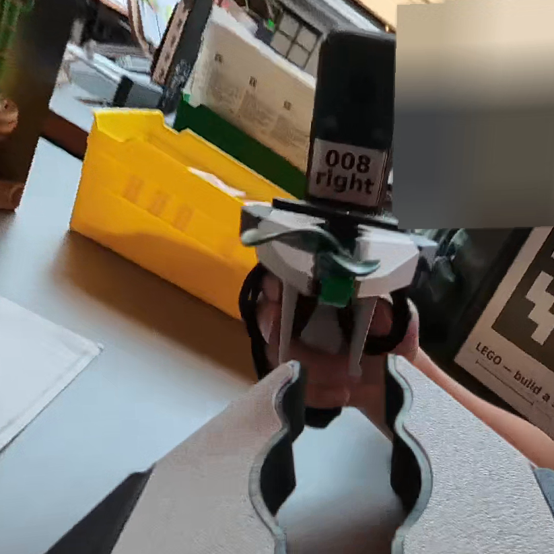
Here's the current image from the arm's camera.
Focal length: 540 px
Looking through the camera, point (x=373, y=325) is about 27.0 centimetres away.
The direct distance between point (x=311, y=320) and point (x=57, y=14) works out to 32.9 centimetres.
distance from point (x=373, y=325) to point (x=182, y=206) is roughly 30.1 centimetres
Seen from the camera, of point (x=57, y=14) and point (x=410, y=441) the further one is point (x=57, y=14).
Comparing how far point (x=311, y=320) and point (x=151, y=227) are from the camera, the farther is point (x=151, y=227).
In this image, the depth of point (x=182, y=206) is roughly 53.1 centimetres.
